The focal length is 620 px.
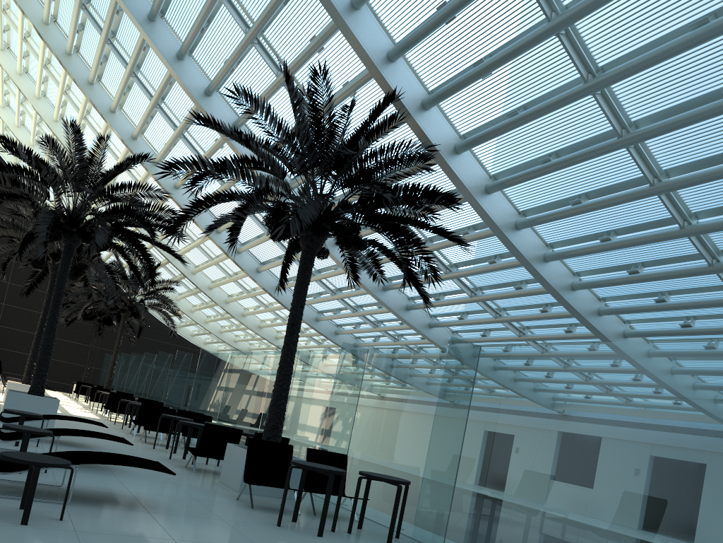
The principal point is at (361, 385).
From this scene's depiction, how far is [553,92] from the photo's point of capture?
939 centimetres

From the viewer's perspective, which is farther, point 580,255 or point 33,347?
point 33,347

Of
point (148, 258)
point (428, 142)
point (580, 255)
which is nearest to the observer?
point (428, 142)

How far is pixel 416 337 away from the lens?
833 inches

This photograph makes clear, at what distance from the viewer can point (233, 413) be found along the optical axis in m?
15.1

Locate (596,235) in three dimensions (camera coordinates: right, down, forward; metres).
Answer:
(4.37, -2.80, 11.47)

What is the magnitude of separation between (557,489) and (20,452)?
514cm

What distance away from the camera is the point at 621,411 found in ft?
19.4

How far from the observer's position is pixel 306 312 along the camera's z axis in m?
23.0

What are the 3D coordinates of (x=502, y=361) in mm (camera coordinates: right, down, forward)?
(1712, -298, 7481)

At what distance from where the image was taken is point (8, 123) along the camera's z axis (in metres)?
28.4

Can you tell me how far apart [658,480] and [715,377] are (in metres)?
1.00

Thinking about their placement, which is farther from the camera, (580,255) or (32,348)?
(32,348)

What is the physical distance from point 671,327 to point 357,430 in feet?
24.9

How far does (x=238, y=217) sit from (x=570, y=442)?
5356mm

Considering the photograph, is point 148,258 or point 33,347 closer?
point 148,258

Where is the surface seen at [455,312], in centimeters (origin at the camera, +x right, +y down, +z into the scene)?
(269, -211, 1755)

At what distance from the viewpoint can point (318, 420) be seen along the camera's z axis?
1140cm

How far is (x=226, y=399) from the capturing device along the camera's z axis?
1498 cm

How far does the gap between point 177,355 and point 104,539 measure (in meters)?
15.5

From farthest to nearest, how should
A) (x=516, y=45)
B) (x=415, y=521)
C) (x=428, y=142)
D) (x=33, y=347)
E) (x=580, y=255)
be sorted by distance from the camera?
(x=33, y=347)
(x=580, y=255)
(x=428, y=142)
(x=516, y=45)
(x=415, y=521)

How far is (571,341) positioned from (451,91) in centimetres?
804

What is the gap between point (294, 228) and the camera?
8.43 m
